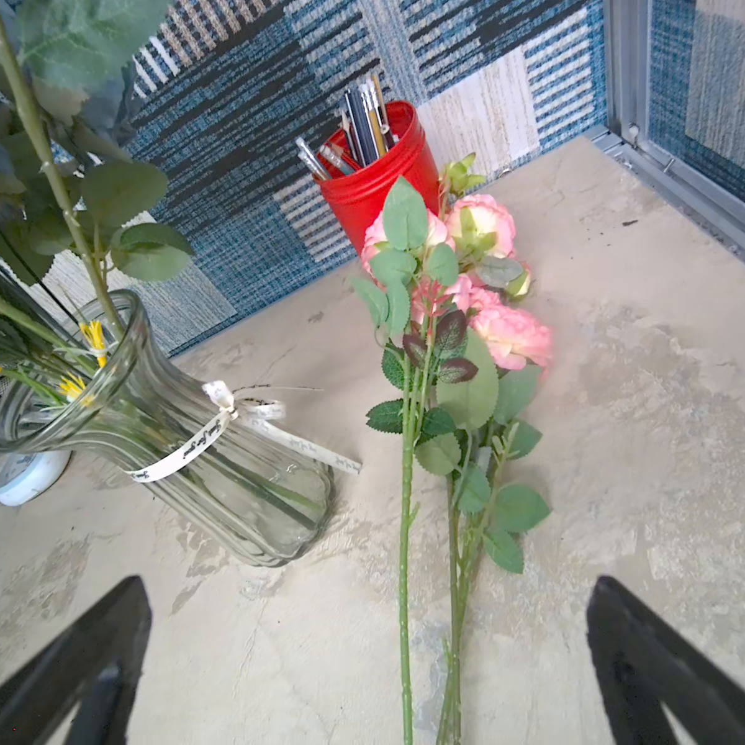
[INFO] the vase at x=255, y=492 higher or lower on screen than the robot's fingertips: higher
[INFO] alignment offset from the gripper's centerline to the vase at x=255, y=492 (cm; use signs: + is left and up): 9.5, -12.4
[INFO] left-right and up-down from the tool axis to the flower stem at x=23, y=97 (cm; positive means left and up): 14.5, 10.4
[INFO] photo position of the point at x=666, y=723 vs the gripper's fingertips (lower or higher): lower
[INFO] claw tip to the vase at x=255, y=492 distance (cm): 23.3
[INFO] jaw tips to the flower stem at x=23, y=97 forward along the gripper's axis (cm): 13.0
